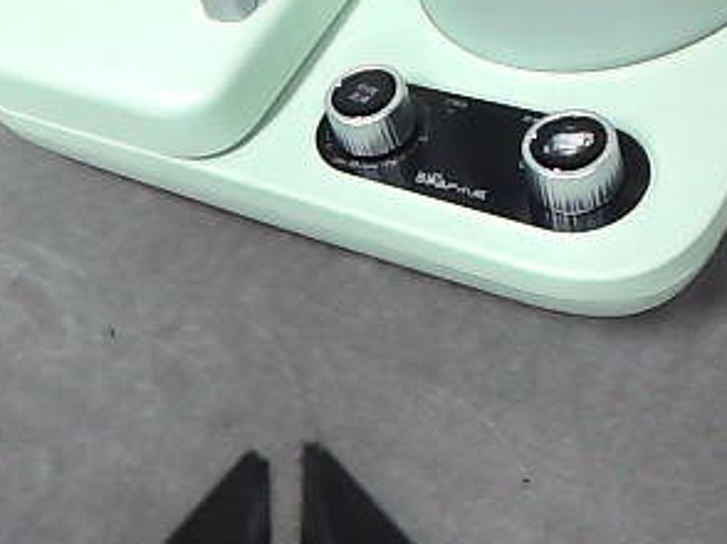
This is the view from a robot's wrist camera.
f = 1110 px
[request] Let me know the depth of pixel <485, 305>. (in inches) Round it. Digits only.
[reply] 18
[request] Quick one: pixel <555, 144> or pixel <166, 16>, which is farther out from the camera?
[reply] pixel <166, 16>
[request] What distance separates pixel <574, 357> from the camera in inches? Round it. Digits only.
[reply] 17
